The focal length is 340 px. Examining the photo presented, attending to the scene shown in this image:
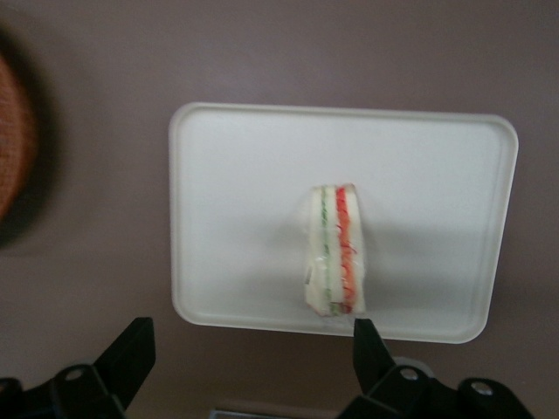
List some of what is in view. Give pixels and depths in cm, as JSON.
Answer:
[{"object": "tray", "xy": [237, 193], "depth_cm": 39.4}]

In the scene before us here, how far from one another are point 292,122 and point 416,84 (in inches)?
5.42

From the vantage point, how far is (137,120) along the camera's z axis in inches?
15.20

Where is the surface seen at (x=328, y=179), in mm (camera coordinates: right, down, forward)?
(53, -39, 384)

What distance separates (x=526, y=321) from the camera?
40.1cm

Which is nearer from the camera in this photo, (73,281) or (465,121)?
(465,121)

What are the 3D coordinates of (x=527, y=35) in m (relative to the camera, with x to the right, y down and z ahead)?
(0.250, -0.182, 0.343)

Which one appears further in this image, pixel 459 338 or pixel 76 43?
pixel 459 338

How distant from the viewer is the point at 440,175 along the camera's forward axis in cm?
37.5

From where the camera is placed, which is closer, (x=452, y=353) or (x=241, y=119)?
(x=241, y=119)

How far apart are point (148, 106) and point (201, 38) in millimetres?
95

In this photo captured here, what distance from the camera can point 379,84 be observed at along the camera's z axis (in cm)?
36.1

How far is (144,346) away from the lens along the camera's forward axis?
0.455 ft

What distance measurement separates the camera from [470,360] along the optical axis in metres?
0.416

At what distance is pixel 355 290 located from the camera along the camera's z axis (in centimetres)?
30.9

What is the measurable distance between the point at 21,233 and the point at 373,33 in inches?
18.81

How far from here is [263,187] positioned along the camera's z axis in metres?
0.391

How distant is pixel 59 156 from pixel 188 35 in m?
0.207
